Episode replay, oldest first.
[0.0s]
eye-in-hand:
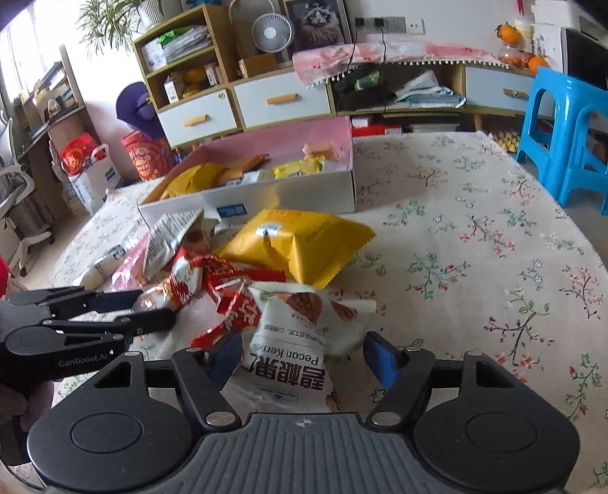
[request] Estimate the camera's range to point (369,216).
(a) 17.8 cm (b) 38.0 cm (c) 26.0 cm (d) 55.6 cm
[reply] c
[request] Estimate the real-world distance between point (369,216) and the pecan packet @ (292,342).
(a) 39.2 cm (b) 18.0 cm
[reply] b
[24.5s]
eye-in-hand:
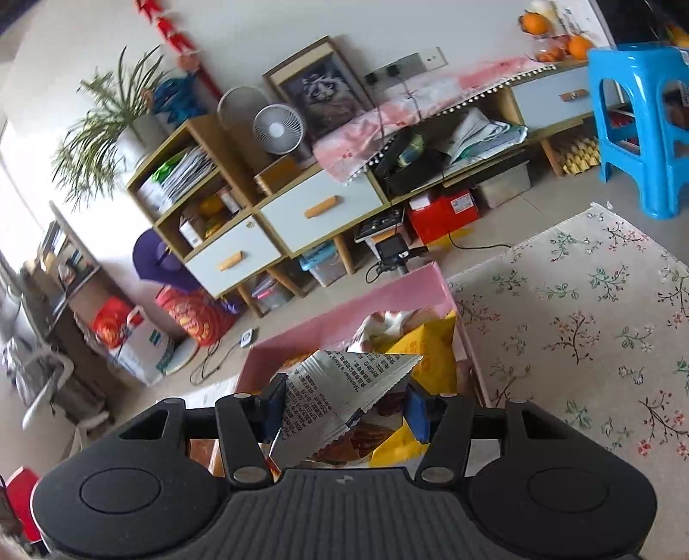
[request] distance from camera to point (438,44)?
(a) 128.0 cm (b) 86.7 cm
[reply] b
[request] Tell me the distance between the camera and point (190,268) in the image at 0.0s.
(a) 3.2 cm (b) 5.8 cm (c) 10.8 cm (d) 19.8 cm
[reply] d
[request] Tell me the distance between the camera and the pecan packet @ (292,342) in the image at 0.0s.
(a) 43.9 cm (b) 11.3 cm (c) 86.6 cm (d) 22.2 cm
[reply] b
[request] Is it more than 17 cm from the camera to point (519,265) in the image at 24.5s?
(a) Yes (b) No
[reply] a
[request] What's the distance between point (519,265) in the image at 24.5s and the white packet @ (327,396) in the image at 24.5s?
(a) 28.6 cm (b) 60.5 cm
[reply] a
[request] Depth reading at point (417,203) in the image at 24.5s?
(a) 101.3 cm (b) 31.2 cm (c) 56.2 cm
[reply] a
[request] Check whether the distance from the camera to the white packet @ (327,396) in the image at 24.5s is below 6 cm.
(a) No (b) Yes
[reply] a
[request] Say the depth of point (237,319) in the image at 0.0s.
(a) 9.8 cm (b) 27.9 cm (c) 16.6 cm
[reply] c
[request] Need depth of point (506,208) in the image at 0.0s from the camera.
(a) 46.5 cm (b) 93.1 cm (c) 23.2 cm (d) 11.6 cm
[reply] c
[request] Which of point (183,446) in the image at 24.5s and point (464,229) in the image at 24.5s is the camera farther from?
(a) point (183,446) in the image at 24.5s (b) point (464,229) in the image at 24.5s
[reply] b
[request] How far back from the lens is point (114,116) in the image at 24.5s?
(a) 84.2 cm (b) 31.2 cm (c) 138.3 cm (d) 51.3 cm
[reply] a
